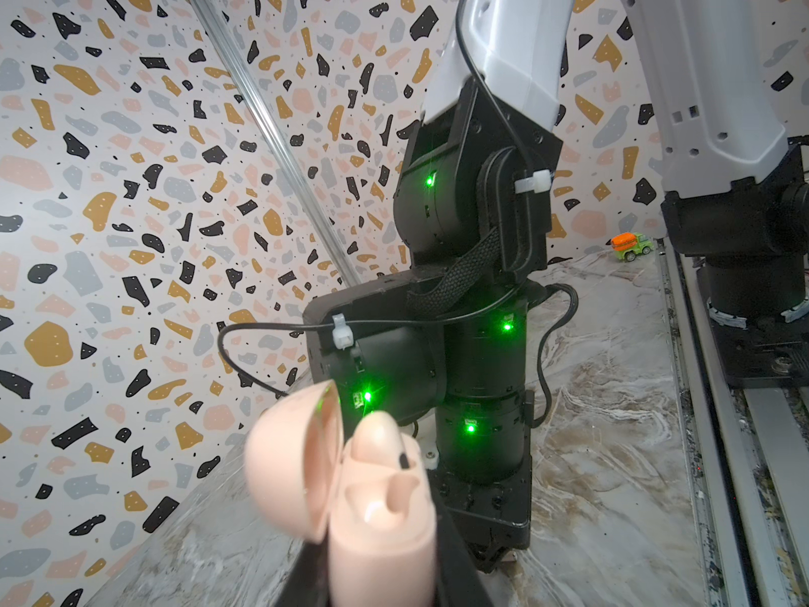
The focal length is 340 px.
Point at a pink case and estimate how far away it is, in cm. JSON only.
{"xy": [324, 485], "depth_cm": 7.1}
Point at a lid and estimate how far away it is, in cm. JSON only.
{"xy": [294, 445], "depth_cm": 6.5}
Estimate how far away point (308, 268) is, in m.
0.942
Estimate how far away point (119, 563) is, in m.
0.562
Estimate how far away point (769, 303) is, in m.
0.316
